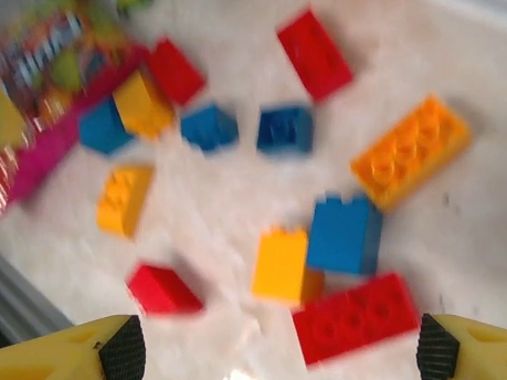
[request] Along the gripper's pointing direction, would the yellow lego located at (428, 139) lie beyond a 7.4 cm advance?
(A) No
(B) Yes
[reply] (B) Yes
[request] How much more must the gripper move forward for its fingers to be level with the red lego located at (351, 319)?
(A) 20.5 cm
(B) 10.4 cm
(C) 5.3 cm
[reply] (B) 10.4 cm
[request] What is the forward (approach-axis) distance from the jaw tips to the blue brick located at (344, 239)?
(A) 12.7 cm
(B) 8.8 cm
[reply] (A) 12.7 cm
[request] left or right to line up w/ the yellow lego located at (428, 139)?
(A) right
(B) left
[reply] (A) right
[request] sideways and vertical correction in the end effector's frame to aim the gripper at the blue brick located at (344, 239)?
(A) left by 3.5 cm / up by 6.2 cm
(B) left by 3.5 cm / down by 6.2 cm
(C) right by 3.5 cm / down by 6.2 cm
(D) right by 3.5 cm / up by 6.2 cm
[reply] (C) right by 3.5 cm / down by 6.2 cm
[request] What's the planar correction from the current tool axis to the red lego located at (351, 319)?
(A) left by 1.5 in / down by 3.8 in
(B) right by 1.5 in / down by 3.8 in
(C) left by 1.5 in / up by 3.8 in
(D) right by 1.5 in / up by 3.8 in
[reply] (B) right by 1.5 in / down by 3.8 in
